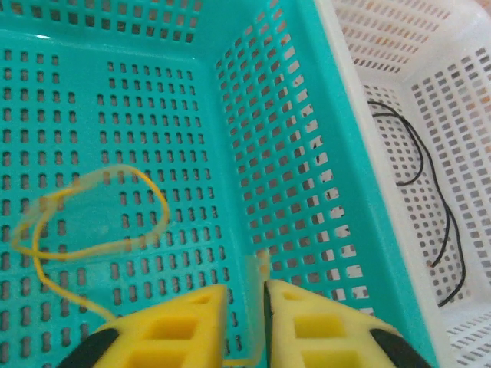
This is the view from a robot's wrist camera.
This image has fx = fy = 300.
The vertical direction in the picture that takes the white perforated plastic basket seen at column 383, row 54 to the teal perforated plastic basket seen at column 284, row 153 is down.
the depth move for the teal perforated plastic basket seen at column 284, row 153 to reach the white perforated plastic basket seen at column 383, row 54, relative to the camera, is farther
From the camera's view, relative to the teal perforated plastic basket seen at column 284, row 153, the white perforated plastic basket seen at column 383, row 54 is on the right.
